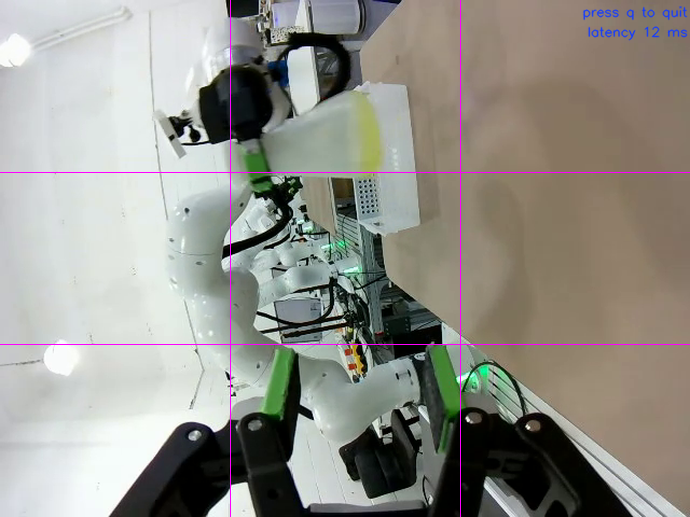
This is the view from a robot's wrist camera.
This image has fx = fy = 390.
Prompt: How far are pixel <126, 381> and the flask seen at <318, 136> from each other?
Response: 16.9 ft

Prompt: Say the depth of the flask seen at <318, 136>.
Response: 1.4 ft

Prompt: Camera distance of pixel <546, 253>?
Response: 1.3 ft

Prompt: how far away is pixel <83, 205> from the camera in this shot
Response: 12.9 ft

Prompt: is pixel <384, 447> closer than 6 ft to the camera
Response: nope

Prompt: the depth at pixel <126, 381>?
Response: 14.3 ft

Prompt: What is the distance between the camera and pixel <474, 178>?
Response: 1.7 ft

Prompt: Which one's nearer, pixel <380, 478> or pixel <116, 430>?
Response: pixel <380, 478>

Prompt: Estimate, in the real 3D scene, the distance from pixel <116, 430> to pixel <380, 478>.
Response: 9.8 ft

